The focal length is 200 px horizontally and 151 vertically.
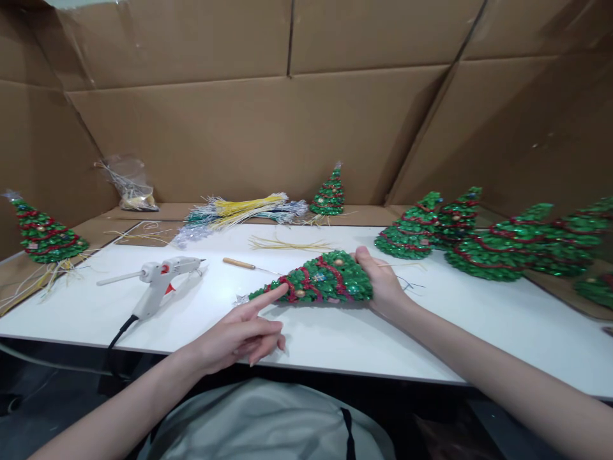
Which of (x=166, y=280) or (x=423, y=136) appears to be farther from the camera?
(x=423, y=136)

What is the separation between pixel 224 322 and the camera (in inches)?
8.46

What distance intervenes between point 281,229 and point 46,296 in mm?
506

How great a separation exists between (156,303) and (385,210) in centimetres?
70.4

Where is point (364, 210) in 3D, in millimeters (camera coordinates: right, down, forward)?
(168, -81, 711)

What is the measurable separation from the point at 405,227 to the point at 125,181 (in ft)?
2.690

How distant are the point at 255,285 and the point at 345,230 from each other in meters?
0.324

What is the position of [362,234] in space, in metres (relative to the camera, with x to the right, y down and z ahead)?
(0.131, 0.014, 0.573)

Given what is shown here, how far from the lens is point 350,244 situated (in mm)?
515

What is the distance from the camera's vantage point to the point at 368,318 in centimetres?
32.8

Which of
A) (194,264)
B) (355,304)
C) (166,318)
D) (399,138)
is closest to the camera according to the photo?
(166,318)

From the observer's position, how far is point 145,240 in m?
0.409

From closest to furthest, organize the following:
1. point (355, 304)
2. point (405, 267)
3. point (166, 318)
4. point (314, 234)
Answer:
point (166, 318)
point (355, 304)
point (405, 267)
point (314, 234)

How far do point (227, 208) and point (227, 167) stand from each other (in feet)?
0.605

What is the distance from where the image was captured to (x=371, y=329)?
31.1cm

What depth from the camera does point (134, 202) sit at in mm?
527

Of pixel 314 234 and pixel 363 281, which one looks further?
pixel 314 234

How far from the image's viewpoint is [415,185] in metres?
0.730

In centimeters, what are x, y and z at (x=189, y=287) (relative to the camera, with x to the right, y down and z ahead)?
(-20.6, 13.8, 31.7)

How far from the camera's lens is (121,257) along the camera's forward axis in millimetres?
344

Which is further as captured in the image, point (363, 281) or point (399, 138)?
point (399, 138)

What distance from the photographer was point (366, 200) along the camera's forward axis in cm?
76.0

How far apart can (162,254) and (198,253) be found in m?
0.085
